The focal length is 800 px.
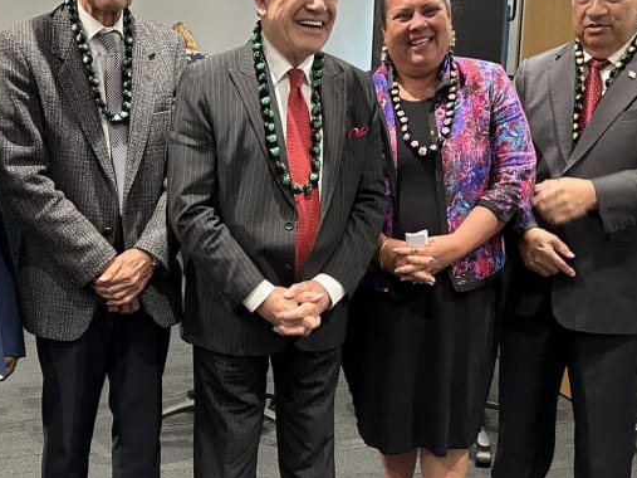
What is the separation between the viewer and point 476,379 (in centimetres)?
228

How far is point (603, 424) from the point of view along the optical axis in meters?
2.44

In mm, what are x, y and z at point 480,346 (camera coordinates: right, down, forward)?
(437, 292, 2263)

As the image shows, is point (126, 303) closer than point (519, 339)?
Yes

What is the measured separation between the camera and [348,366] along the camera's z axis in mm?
2344

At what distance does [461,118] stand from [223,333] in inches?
33.1

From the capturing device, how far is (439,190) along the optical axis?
2167 mm

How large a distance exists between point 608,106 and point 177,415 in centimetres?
222

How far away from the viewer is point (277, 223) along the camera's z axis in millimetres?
1948

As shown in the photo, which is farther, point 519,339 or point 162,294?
point 519,339

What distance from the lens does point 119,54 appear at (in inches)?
78.5

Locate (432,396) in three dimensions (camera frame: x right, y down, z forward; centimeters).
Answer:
(31, 43, 226)

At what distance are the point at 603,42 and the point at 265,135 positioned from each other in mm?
1063

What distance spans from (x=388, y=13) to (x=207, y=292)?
2.82 feet

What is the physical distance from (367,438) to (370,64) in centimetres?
486

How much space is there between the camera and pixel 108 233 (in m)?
1.98

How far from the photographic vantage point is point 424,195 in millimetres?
2164

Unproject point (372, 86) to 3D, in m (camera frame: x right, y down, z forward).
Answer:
(0.14, -0.40, 2.09)

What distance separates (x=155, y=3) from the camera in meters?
6.28

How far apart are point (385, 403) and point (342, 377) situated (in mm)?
2303

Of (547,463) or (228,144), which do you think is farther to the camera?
(547,463)
